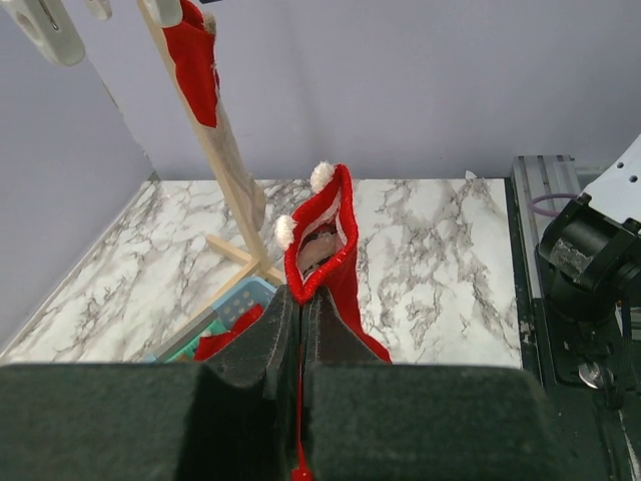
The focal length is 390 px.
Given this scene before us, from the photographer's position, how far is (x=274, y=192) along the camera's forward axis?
29.19 inches

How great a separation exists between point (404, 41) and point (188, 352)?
0.520m

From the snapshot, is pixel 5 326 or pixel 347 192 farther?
pixel 5 326

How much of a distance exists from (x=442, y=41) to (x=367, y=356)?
603 millimetres

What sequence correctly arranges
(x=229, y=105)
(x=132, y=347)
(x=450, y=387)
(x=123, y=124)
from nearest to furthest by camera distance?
(x=450, y=387)
(x=132, y=347)
(x=229, y=105)
(x=123, y=124)

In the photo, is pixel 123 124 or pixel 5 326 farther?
pixel 123 124

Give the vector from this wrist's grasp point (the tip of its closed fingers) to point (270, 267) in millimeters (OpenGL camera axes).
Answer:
(-70, -13, -425)

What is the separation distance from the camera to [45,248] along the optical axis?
0.657 meters

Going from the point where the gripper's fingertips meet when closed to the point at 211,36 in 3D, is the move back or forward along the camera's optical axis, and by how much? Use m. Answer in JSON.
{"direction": "forward", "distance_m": 0.111}

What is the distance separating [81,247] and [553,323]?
770 millimetres

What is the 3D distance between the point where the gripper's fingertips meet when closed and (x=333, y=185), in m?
0.045

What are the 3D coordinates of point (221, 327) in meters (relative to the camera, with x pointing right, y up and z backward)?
(-0.122, -0.097, -0.468)

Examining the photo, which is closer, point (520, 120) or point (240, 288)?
point (240, 288)

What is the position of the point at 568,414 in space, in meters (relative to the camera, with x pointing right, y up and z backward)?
(0.243, -0.168, -0.386)

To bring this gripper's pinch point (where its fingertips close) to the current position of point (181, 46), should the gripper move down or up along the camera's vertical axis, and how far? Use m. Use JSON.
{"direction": "up", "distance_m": 0.152}

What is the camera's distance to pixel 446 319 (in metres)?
0.487

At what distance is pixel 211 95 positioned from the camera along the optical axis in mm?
289

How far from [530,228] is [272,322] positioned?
1.827ft

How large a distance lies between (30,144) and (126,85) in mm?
212

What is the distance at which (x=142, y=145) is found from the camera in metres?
0.853

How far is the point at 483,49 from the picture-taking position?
1.840 ft

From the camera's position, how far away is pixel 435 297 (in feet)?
1.681

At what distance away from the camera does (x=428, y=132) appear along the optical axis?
675mm

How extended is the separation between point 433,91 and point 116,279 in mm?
604

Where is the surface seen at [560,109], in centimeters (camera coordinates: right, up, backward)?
(36.5, 20.9, -59.9)

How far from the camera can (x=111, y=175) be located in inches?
30.90

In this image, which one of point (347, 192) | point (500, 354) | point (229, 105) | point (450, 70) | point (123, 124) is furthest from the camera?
point (123, 124)
